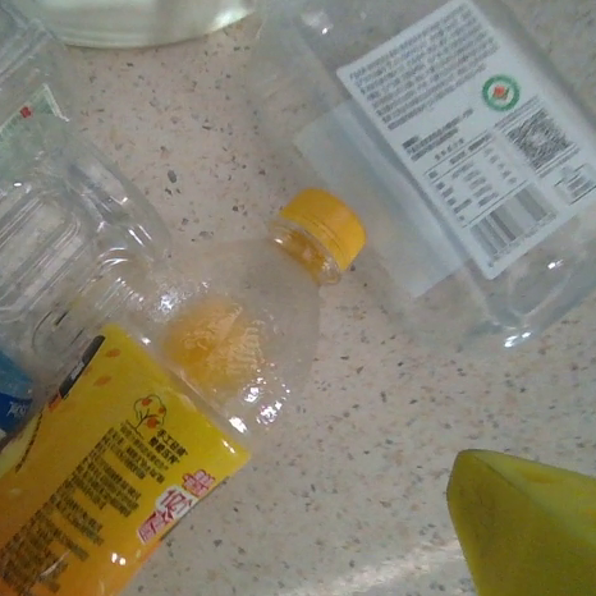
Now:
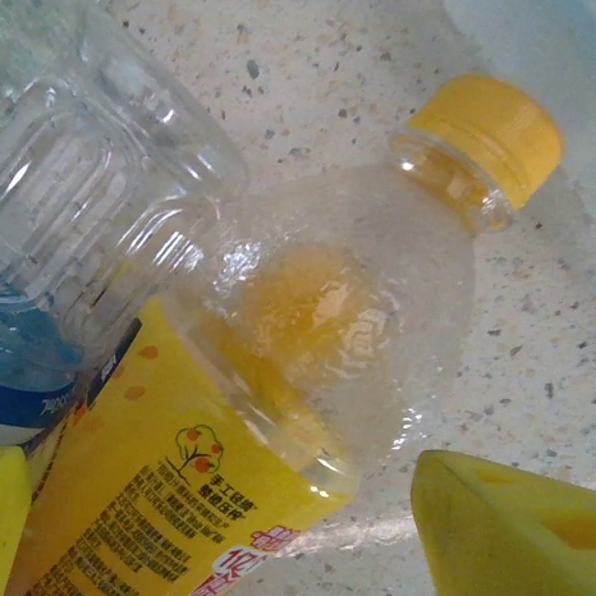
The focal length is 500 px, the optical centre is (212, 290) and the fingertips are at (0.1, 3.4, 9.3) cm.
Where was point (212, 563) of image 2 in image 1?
[155, 500]
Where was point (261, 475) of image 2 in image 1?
[191, 428]
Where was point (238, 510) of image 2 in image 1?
[175, 456]
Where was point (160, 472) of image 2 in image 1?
[122, 431]
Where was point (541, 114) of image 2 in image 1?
[351, 213]
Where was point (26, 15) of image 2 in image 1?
[20, 134]
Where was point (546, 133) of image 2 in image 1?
[355, 224]
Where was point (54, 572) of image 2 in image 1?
[38, 515]
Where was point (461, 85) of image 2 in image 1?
[308, 193]
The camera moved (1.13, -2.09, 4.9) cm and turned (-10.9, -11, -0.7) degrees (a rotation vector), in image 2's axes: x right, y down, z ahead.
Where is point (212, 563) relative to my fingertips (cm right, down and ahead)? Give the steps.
Same point in image 1: (155, 500)
Lens distortion: small
Without the rotation = (155, 500) rotated by (10.9, 11, 0.7) degrees = (250, 394)
Disparity in y = 394 − 563 = -169 px
Pixels from centre = 394 − 290 = 104 px
Depth = (focal length × move down − pixels from centre × move ahead) ÷ disparity = (500 × (-2.09) − 104 × 4.9) ÷ (-169) = (-1045 − 509.6) ÷ (-169) = -1554.6 ÷ (-169) = 9.2 cm
Right of the camera = (x − centre x) × depth ÷ focal length = (212 − 212) × 9.2 ÷ 500 = 0.0 cm
Down from the camera = (y − centre y) × depth ÷ focal length = (563 − 290) × 9.2 ÷ 500 = 5.0 cm
From the fingertips = (right, down, depth) − fingertips = (0.0, 5.0, 9.2) − (0.1, 3.4, 9.3) = (-0.1, 1.6, -0.1) cm
If I closed now, would that point be between the fingertips? maybe
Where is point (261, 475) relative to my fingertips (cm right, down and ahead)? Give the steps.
Same point in image 1: (191, 428)
Lens distortion: small
Without the rotation = (191, 428) rotated by (10.9, 11, 0.7) degrees = (286, 331)
Disparity in y = 331 − 475 = -144 px
Pixels from centre = 331 − 290 = 41 px
Depth = (focal length × move down − pixels from centre × move ahead) ÷ disparity = (500 × (-2.09) − 41 × 4.9) ÷ (-144) = (-1045 − 200.9) ÷ (-144) = -1245.9 ÷ (-144) = 8.7 cm
Right of the camera = (x − centre x) × depth ÷ focal length = (261 − 212) × 8.7 ÷ 500 = 0.9 cm
Down from the camera = (y − centre y) × depth ÷ focal length = (475 − 290) × 8.7 ÷ 500 = 3.2 cm
From the fingertips = (right, down, depth) − fingertips = (0.9, 3.2, 8.7) − (0.1, 3.4, 9.3) = (0.8, -0.2, -0.6) cm
If I closed now, would that point be between the fingertips? yes
